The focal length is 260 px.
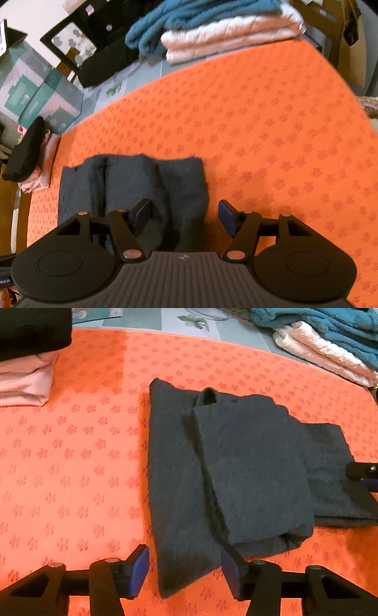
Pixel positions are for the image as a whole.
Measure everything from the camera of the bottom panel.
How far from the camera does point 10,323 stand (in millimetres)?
164

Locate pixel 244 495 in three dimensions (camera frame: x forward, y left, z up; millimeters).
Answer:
(219, -49, -29)

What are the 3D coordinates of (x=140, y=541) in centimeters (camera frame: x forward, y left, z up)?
(20.5, 4.1, -6.6)

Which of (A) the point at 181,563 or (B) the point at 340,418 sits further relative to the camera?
(B) the point at 340,418

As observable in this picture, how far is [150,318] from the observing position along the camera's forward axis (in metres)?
0.383

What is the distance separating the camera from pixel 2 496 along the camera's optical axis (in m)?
0.187

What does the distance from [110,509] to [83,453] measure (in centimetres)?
6.2

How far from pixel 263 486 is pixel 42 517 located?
0.653 feet

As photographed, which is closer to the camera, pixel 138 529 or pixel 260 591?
pixel 260 591

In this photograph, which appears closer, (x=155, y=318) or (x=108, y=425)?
(x=108, y=425)

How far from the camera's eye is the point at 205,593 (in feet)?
0.645

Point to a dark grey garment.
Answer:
[235,469]

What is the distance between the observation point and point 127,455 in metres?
0.243

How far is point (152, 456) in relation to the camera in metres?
0.235

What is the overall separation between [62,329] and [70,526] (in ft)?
0.583

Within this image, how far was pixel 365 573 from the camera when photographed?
0.813 ft

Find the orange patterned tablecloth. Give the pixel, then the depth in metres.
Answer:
(35,472), 0.208 metres

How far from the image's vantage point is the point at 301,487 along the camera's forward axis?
9.30 inches

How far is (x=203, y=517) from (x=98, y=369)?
21.8 centimetres
